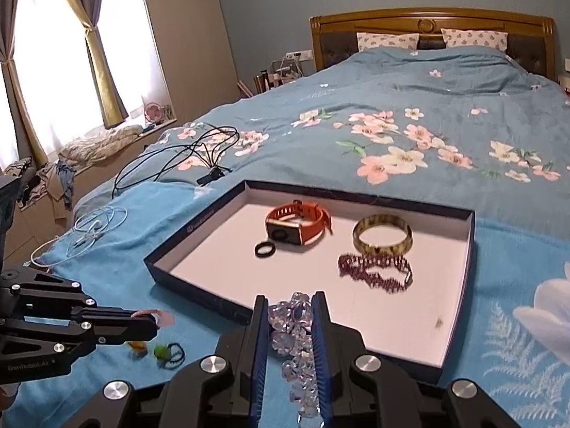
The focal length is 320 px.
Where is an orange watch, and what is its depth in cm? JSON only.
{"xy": [290, 231], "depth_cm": 33.3}
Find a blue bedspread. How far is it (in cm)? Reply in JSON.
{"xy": [402, 112], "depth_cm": 85.1}
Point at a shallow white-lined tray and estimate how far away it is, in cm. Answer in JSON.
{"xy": [410, 325], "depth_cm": 22.9}
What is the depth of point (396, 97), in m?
0.97
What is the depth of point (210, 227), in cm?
39.2
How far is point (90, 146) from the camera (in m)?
1.91
